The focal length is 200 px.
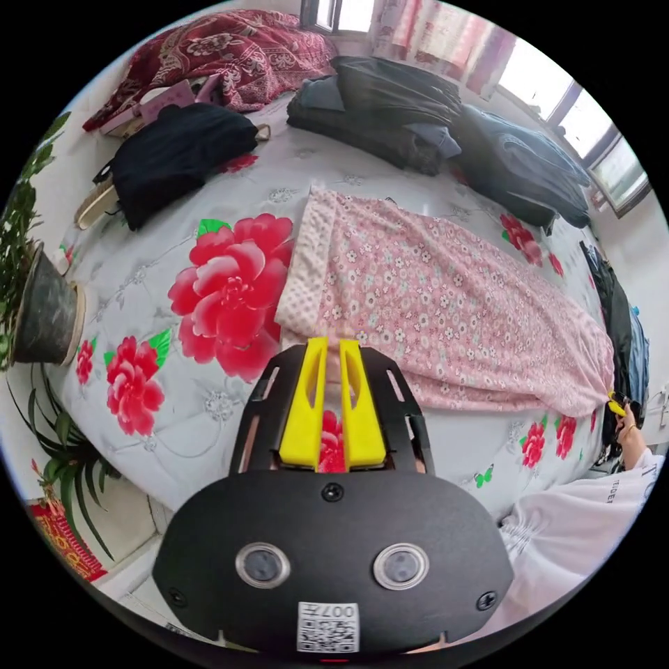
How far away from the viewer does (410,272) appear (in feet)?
0.64

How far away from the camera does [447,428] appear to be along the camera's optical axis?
17.3cm

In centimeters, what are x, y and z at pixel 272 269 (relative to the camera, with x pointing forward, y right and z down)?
(18.8, -6.6, -7.3)

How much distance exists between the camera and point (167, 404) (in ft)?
0.50

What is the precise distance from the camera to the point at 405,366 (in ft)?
0.57

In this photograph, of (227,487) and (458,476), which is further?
(458,476)

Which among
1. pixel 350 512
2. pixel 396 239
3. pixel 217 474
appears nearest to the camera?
pixel 350 512

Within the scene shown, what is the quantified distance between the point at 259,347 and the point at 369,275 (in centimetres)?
12.6

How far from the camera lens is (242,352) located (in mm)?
172

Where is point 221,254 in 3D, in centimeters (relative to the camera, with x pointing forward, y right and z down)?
(18.7, -13.0, -9.6)

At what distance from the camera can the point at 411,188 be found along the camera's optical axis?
0.24 meters

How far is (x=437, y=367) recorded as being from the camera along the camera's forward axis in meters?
0.18

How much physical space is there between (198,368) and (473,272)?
1.091 ft

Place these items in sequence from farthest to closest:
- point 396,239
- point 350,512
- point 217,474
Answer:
point 396,239 > point 217,474 > point 350,512

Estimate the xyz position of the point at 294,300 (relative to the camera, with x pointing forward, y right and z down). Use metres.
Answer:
(0.170, -0.038, -0.036)

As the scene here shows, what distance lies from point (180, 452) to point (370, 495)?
20.9 centimetres

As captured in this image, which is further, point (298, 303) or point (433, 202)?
point (433, 202)

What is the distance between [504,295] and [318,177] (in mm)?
308

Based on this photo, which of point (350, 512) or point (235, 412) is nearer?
point (350, 512)

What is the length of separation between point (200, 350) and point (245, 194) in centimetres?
21.2

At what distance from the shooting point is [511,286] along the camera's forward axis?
21.5 centimetres

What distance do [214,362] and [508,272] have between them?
0.40 m

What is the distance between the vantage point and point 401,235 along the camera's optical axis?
204mm
